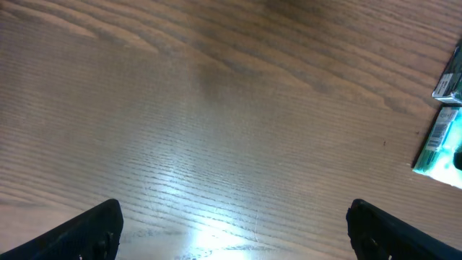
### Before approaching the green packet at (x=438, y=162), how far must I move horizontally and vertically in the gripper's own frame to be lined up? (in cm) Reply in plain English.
The alignment correction needed for the green packet at (x=438, y=162) in the gripper's frame is 20.8 cm to the right and 5.9 cm down.

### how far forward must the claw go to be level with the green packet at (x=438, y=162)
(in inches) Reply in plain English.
Counting only the direction the gripper points, the green packet at (x=438, y=162) is ahead of the jaw tips by 5.0 in.

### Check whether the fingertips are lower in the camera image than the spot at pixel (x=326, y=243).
No.

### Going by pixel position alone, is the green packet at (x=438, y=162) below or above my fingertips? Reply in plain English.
In the frame, the green packet at (x=438, y=162) is above the fingertips.

